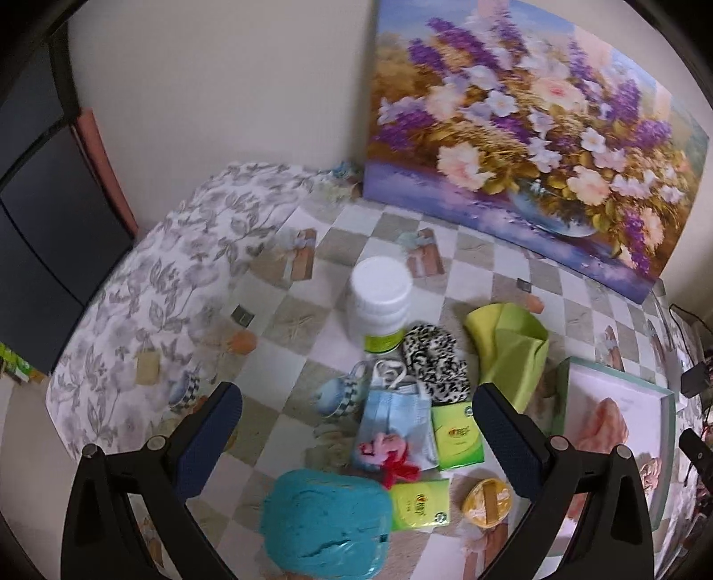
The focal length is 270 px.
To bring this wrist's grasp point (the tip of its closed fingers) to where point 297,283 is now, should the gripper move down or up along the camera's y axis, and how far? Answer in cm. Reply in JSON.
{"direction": "up", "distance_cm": 6.5}

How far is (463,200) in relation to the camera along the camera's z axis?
37.8 cm

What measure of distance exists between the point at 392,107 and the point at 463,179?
0.15 m

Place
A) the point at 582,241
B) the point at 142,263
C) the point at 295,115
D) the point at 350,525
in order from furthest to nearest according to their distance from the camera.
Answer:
the point at 295,115
the point at 142,263
the point at 582,241
the point at 350,525

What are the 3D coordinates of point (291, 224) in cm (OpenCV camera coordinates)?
(-9.3, -12.0, 37.8)

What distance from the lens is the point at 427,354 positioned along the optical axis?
26.0 centimetres

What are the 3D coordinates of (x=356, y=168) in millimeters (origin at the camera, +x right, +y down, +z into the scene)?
(3, -267, 482)

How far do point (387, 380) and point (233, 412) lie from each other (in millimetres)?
193

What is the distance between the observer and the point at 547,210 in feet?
1.06

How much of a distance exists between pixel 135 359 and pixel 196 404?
0.14m

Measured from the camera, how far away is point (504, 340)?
0.833 ft

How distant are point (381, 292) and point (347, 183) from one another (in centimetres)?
32.8

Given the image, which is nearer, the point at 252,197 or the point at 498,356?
the point at 498,356

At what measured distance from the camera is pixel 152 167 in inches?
26.79

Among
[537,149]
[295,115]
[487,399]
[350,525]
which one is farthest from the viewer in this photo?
[295,115]

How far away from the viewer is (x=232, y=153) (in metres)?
0.55

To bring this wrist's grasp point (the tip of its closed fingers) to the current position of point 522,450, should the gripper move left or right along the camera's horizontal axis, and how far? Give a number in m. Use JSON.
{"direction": "right", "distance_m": 0.052}

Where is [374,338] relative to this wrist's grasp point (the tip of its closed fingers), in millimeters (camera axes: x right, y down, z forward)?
(18, -6, 118)

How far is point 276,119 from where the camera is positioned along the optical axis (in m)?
0.45

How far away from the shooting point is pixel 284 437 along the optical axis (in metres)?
0.24

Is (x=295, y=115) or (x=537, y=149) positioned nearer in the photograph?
(x=537, y=149)

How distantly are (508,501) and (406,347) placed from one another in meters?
0.20

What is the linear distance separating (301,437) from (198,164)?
2.493 feet

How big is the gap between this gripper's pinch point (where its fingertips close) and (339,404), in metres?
0.15

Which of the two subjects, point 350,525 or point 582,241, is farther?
point 582,241

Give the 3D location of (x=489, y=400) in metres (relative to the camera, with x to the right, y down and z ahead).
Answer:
(0.051, 0.036, 0.091)

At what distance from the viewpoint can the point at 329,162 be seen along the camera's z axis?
1.631 ft
